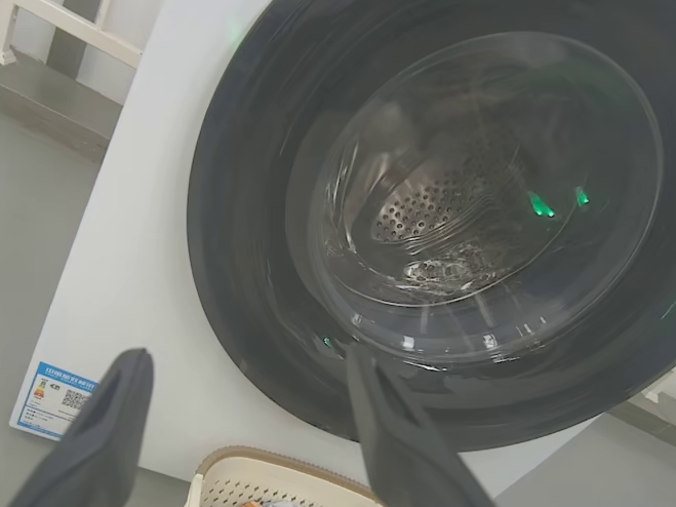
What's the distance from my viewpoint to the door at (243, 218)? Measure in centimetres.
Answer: 39.6
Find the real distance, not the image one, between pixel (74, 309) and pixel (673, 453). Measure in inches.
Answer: 81.1
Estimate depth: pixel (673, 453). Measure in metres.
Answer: 1.806
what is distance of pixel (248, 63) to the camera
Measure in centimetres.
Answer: 34.2
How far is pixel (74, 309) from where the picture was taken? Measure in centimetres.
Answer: 43.6
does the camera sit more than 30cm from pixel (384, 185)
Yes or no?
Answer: yes
